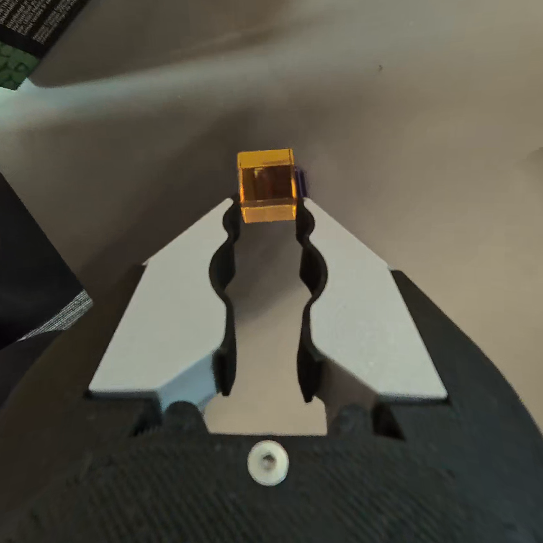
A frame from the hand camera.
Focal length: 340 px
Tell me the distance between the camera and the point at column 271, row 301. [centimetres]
~24.6 cm
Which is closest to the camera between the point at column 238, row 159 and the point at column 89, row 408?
The point at column 89, row 408
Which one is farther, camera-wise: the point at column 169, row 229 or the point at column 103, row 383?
The point at column 169, row 229
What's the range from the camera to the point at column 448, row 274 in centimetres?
~22.0 cm
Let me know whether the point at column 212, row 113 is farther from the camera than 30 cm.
Nope
